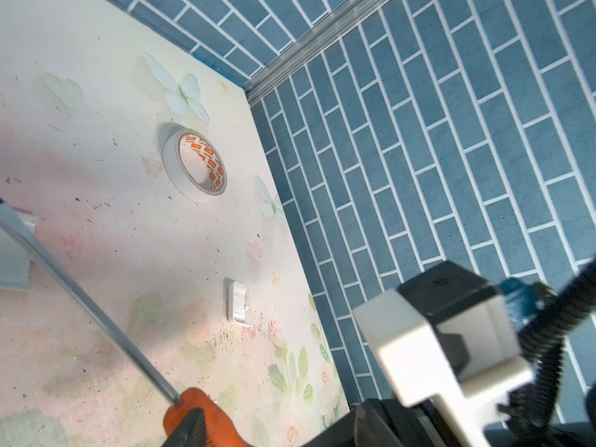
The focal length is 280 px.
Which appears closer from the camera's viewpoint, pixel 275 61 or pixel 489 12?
pixel 489 12

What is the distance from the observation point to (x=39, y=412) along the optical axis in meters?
0.173

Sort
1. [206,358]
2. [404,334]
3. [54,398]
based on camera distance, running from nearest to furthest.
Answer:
[404,334] < [54,398] < [206,358]

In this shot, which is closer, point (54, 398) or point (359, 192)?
point (54, 398)

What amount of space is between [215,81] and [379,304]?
0.554 metres

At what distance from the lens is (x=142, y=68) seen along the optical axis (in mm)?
391

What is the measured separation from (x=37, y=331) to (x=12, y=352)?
0.060 feet

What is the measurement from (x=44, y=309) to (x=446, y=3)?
69.9cm

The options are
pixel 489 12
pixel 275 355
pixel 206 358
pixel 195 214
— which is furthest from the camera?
pixel 489 12

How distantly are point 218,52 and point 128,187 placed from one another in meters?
0.389

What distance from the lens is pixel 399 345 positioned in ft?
0.285

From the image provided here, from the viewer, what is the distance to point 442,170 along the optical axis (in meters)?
0.554

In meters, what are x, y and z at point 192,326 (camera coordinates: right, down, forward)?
(-0.121, 0.111, 0.309)

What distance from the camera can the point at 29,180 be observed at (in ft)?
0.734

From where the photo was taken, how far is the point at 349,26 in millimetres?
614

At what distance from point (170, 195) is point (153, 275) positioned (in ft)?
0.342

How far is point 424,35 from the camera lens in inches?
22.20

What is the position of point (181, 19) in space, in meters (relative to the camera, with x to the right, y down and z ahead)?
(-0.193, -0.308, 0.485)

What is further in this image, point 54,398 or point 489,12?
point 489,12

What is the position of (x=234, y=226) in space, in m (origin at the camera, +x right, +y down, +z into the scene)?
(-0.102, 0.007, 0.445)

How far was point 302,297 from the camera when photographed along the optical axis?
0.558 metres

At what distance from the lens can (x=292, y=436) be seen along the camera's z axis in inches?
15.31

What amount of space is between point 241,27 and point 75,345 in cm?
54.8
